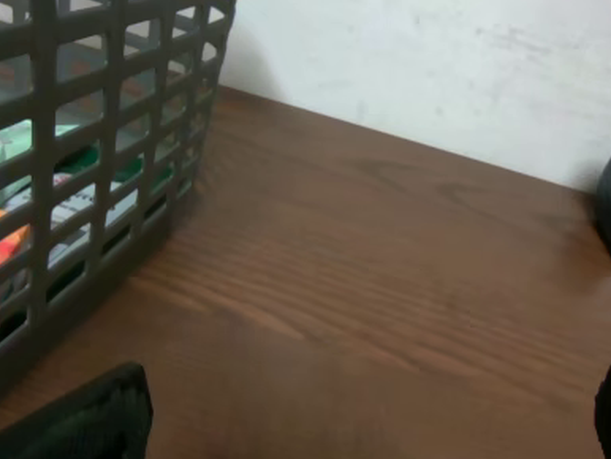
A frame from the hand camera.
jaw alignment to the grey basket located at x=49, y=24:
10 centimeters left, 5 centimeters up
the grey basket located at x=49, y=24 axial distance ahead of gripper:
10 centimeters
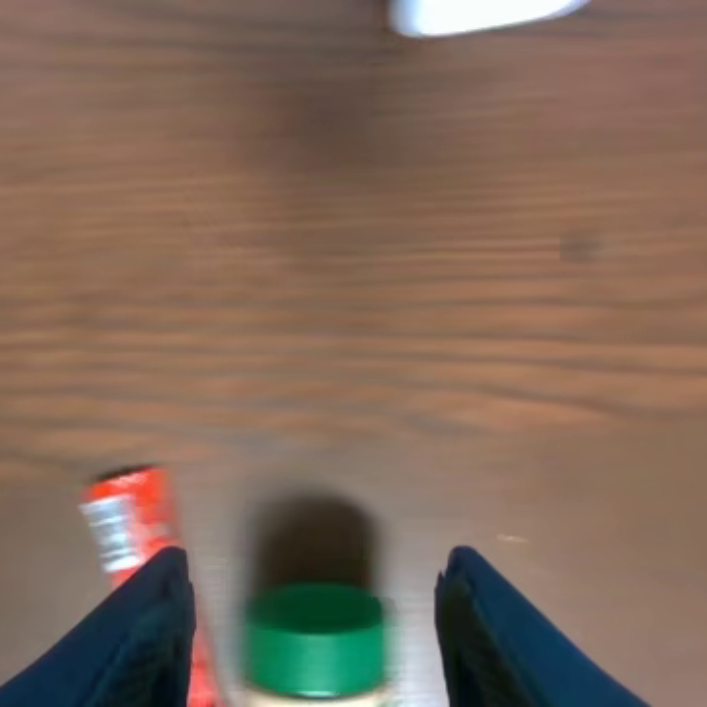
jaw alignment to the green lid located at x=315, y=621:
0 centimeters right, 13 centimeters down
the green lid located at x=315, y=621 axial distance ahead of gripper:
11 centimeters
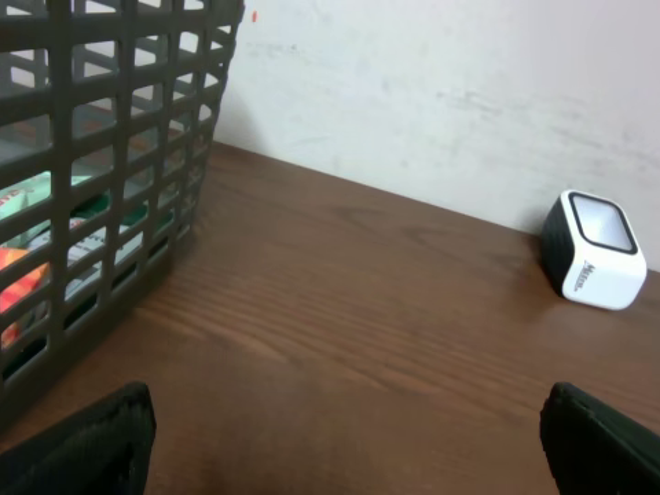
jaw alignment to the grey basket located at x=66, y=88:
10 centimeters left, 5 centimeters up
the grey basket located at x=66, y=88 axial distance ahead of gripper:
10 centimeters
